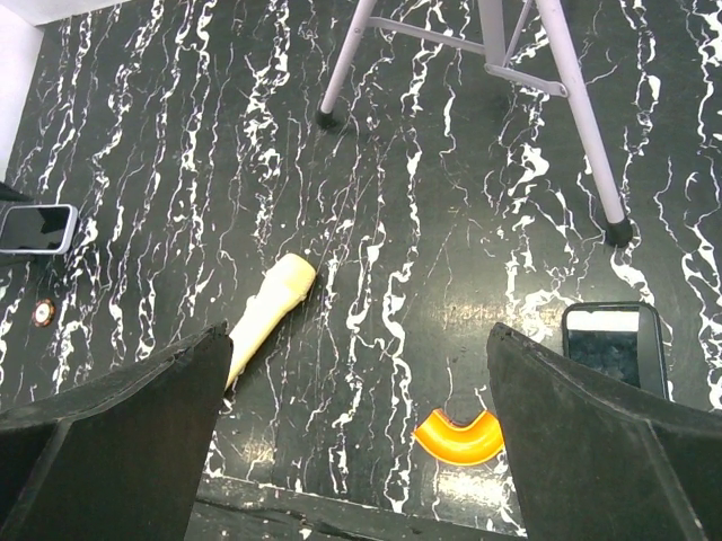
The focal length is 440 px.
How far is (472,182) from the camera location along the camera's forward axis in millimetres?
462

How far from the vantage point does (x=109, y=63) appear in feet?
2.355

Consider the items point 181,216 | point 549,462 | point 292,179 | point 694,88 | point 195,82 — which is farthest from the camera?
point 195,82

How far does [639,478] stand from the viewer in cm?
6.7

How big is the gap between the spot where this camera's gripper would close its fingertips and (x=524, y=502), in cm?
6.9

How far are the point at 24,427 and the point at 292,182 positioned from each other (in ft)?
1.633

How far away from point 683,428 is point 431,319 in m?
0.382

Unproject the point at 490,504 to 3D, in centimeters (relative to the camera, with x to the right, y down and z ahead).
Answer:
(11.4, 20.3, 38.8)

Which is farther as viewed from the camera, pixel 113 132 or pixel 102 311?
pixel 113 132

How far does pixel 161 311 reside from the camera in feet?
1.844

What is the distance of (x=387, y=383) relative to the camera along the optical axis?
444 mm

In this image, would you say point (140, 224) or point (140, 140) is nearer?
point (140, 224)

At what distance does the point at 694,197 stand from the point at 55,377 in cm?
77.4

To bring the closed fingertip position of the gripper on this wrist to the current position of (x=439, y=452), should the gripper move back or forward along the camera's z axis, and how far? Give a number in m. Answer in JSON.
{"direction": "forward", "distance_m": 0.249}

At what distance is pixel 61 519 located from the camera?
68 millimetres

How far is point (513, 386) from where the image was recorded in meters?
0.122

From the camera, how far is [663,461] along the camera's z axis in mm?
62

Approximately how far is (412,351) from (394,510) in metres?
0.150

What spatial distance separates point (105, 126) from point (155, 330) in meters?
0.356

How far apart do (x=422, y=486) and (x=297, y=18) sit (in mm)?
597

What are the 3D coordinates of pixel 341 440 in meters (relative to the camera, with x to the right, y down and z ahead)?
(-0.021, 0.167, 0.447)

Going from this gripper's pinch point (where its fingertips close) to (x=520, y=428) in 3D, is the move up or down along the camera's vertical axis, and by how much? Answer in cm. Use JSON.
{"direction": "down", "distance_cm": 2.1}

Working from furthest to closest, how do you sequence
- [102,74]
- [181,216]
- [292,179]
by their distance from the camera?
[102,74] → [181,216] → [292,179]

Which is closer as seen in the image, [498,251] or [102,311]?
[498,251]

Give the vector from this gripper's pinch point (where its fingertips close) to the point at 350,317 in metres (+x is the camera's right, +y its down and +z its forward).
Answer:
(-0.011, 0.025, 0.324)

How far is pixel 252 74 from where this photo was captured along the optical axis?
0.604 metres

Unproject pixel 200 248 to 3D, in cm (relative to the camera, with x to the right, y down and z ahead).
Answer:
(-20.6, -3.4, 56.4)
